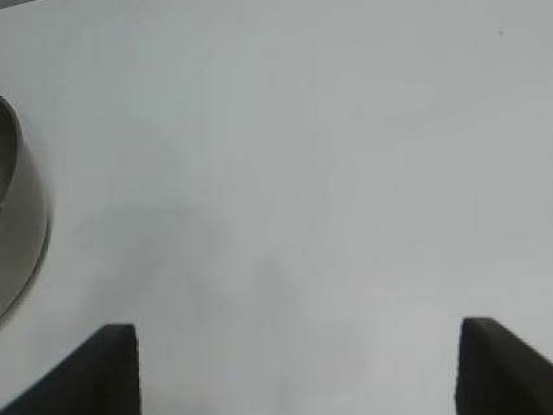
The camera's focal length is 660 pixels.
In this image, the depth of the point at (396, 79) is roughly 37.7 centimetres.
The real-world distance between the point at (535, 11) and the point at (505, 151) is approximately 10.7 centimetres.
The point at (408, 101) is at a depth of 36.5 centimetres.
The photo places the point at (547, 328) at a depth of 27.2 centimetres.
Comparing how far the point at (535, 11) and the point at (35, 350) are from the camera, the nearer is the point at (35, 350).
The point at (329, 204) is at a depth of 33.6 centimetres.
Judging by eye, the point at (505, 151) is 32.9 centimetres from the camera.
